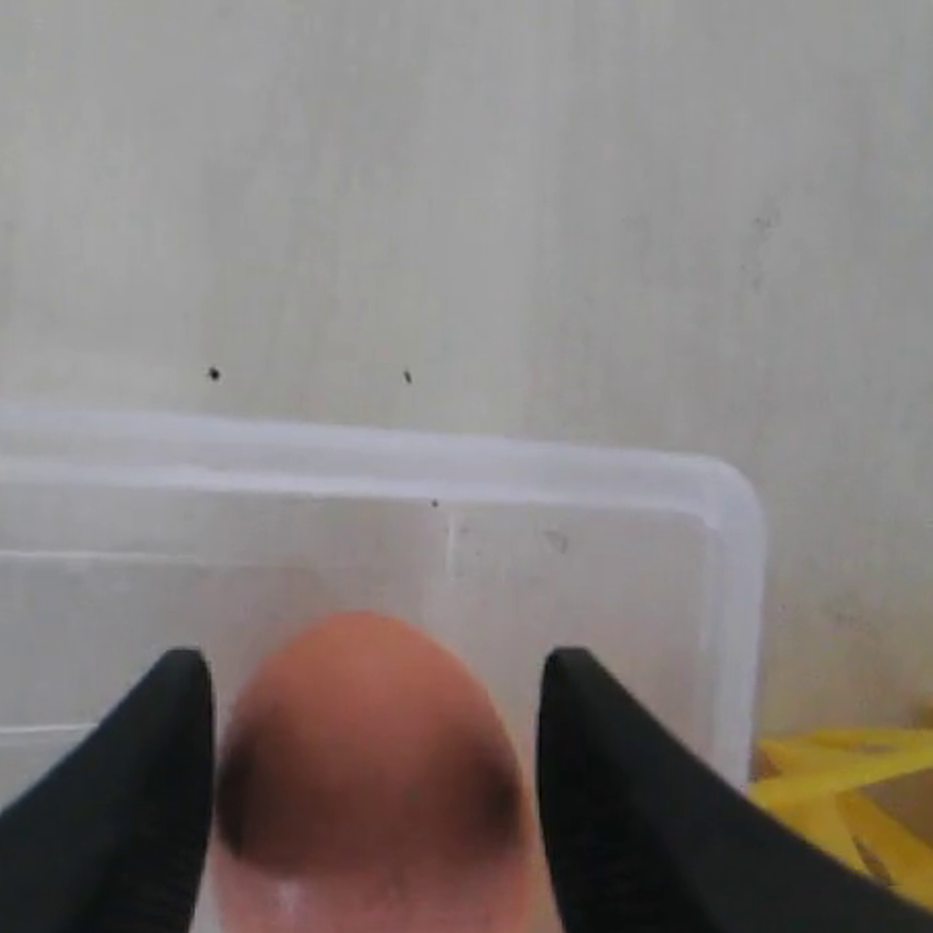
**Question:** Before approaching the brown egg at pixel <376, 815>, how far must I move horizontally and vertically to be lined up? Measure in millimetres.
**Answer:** 1 mm to the left; 4 mm down

